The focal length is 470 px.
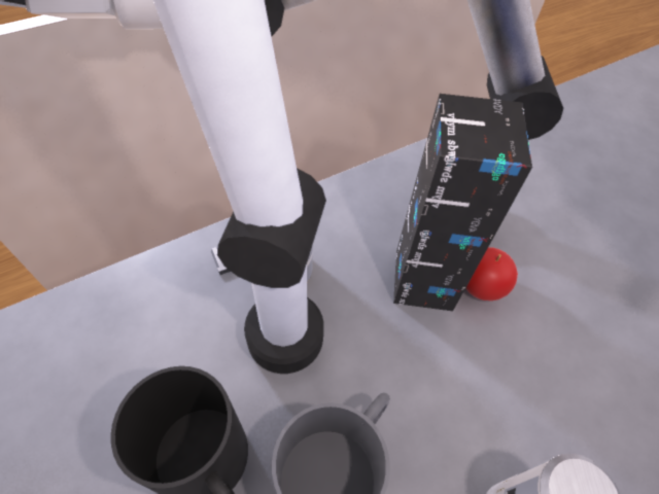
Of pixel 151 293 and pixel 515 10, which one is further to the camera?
pixel 151 293

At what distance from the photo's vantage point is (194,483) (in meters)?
0.327

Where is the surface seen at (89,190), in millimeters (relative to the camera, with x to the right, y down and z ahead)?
(-410, -96, 800)

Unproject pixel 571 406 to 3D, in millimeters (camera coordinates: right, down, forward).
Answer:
(242, 159, 469)

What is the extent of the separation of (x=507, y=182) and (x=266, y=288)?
20.0 cm

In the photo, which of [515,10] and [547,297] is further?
[547,297]

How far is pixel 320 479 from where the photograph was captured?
42.0 cm

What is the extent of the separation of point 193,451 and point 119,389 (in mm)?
100

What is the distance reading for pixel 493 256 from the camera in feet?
1.647

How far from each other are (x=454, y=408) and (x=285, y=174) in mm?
313

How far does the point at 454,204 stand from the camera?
379 mm

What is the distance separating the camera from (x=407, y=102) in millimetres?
1064

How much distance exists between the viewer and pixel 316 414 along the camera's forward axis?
15.26 inches

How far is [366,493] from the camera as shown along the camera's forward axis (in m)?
0.414

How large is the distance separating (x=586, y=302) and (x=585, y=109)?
356 mm

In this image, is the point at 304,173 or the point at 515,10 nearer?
the point at 304,173

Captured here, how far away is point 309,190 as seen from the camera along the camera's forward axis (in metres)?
0.328
